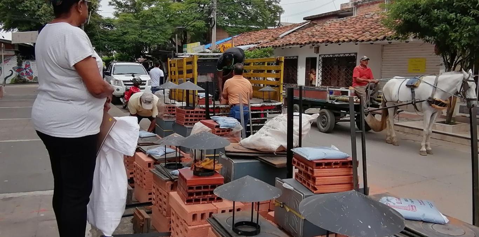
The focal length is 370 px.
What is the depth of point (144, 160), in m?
4.500
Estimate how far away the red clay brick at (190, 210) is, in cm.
310.4
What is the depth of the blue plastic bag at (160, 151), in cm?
459.4
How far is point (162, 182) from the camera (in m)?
3.729
